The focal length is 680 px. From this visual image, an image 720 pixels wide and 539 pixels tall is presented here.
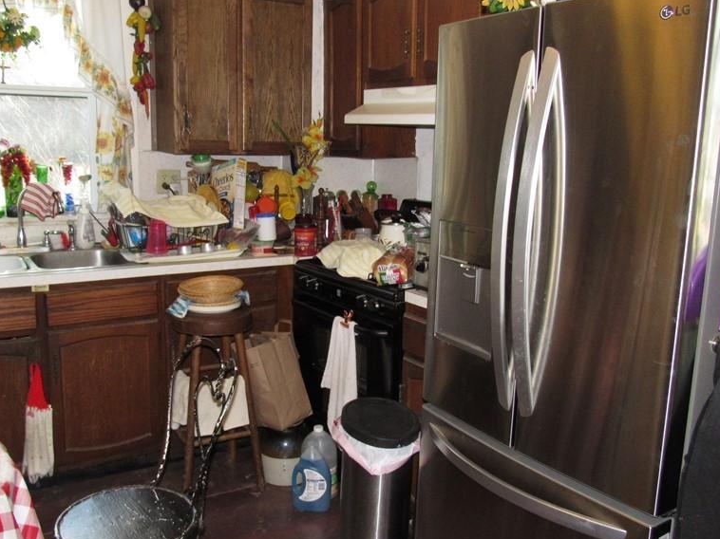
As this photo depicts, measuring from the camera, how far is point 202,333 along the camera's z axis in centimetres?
260

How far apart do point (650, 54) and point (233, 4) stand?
7.82ft

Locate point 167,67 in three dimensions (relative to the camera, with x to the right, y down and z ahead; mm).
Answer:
(-895, -940, 3178)

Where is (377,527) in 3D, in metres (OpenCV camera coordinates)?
(0.05, 0.80, 2.10)

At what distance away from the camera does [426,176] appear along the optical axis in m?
3.17

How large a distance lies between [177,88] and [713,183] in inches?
97.8

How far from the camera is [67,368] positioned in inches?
108

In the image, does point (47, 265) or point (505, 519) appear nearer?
point (505, 519)

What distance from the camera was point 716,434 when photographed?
1355 millimetres

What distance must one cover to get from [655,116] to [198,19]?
2.41 m

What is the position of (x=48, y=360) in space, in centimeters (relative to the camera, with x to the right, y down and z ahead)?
(-123, 36, 271)

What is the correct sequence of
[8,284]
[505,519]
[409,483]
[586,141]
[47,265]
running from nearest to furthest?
[586,141] < [505,519] < [409,483] < [8,284] < [47,265]

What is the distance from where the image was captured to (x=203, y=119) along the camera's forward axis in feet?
10.6

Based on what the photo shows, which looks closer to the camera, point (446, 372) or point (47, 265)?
point (446, 372)

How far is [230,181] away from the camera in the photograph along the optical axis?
133 inches

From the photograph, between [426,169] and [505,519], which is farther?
[426,169]

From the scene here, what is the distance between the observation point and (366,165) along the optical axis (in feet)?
12.2

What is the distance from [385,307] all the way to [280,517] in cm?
91

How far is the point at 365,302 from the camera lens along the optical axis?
2.66 meters

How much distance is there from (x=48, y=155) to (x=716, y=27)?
2926 mm

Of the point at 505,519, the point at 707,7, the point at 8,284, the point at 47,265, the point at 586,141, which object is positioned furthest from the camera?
the point at 47,265

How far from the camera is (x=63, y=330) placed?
2717 millimetres
